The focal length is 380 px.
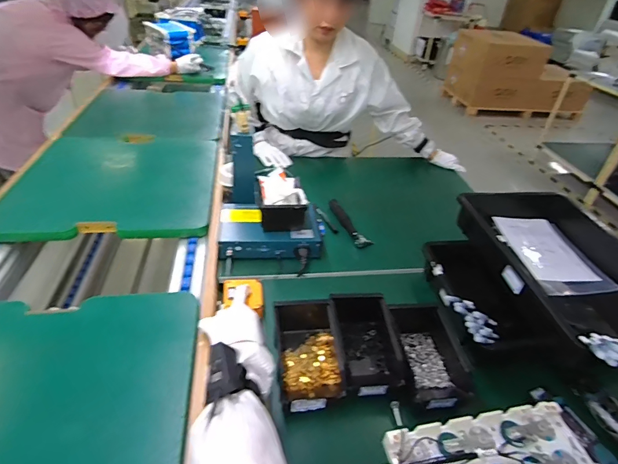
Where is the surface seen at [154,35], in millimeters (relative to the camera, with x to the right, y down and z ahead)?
(-729, -932, 1822)

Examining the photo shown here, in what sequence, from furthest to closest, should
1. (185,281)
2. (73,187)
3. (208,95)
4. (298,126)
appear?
(208,95), (298,126), (73,187), (185,281)

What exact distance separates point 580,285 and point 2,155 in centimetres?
213.7

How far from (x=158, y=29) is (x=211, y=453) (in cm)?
190.3

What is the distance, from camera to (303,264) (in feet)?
2.758

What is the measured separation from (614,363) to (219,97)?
163.5cm

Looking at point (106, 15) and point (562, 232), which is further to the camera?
point (106, 15)

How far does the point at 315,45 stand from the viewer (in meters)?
1.108

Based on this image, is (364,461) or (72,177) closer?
(364,461)

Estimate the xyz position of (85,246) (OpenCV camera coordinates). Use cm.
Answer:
(-77.1, 4.9, 134.5)

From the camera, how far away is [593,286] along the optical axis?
758mm

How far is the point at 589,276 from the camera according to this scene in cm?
79.4

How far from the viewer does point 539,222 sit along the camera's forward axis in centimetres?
92.0

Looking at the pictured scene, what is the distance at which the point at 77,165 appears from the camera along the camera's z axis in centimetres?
117.8

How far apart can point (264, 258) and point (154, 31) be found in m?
1.517

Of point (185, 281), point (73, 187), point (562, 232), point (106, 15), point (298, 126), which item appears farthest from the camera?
point (106, 15)

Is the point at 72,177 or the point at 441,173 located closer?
the point at 72,177

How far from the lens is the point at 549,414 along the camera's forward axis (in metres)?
0.478

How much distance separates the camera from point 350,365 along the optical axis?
0.679 metres

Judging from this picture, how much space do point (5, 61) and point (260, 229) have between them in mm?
1423

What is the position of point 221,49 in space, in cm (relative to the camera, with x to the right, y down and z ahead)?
(-50.3, -105.1, 220.8)

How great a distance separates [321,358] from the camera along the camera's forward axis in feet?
2.231

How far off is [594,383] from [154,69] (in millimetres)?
1868
